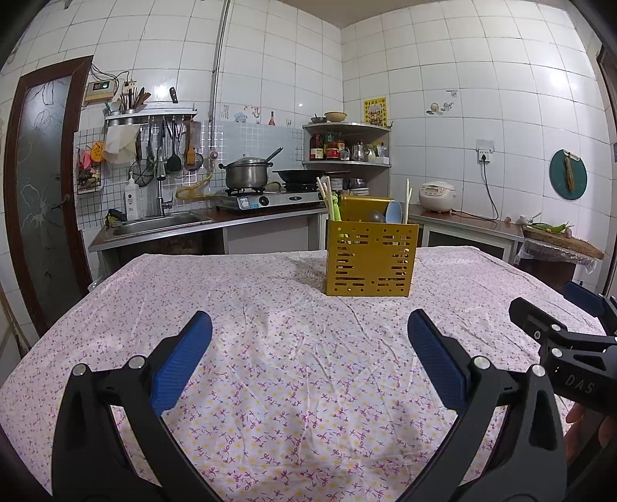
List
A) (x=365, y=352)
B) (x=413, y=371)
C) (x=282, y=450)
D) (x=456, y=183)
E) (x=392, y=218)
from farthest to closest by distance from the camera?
(x=456, y=183) > (x=392, y=218) > (x=365, y=352) > (x=413, y=371) > (x=282, y=450)

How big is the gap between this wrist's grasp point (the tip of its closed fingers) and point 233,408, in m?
0.144

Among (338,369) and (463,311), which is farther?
(463,311)

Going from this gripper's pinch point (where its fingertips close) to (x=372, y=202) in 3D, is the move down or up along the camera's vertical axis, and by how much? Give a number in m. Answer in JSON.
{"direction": "up", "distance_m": 0.117}

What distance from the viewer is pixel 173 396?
0.200 feet

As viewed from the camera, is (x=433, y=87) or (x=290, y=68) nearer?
(x=433, y=87)

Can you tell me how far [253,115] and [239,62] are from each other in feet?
1.521

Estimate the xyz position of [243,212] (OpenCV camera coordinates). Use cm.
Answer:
(-32.7, -17.2, 118.0)

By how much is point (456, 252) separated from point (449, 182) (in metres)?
1.239

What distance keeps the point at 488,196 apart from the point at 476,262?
1.211 m

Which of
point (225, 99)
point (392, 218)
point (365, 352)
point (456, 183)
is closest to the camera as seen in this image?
point (365, 352)

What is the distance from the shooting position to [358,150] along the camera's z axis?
1.817 meters

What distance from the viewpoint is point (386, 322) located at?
32.2cm

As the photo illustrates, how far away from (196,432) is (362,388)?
0.167 meters

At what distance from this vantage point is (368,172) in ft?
6.757

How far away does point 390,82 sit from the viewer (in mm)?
1670

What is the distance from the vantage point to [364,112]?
1.962 m

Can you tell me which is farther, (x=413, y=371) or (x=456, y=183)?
(x=456, y=183)

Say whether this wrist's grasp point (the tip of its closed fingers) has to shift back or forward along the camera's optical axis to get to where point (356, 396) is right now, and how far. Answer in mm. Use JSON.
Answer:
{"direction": "forward", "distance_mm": 69}

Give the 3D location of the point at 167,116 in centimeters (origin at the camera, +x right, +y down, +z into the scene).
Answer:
(-83.6, -77.3, 108.7)

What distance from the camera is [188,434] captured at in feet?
0.451

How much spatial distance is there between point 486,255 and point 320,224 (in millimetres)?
980

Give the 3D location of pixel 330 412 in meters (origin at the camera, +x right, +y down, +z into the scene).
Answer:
(0.021, 0.154, 0.181)

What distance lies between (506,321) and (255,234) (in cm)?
111.6

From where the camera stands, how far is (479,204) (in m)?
1.403

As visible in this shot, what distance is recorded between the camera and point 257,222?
1.197 metres

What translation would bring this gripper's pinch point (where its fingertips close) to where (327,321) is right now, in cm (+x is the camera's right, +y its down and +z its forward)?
(2.7, 7.2, 19.8)
